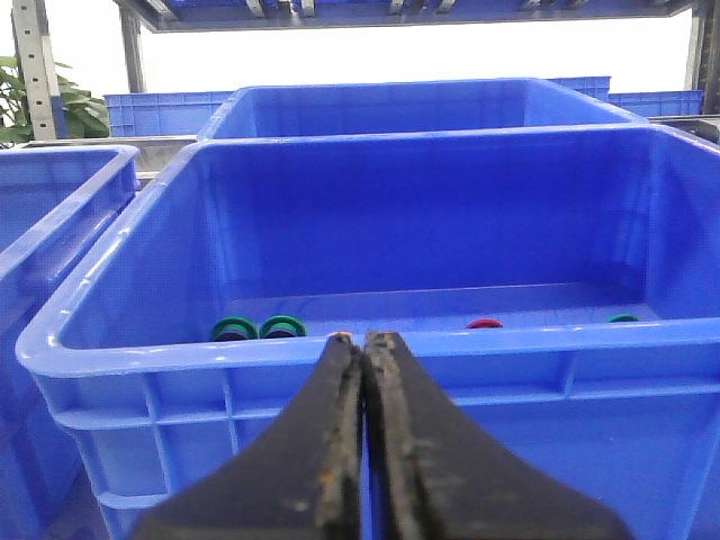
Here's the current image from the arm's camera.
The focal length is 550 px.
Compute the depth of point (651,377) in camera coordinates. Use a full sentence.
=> Seen from the camera, point (651,377) lies at a depth of 0.223 meters.
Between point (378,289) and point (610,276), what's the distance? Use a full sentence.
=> Point (378,289) and point (610,276) sit about 0.233 meters from each other.
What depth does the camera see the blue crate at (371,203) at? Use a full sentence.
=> The blue crate at (371,203) is at a depth of 0.513 meters.
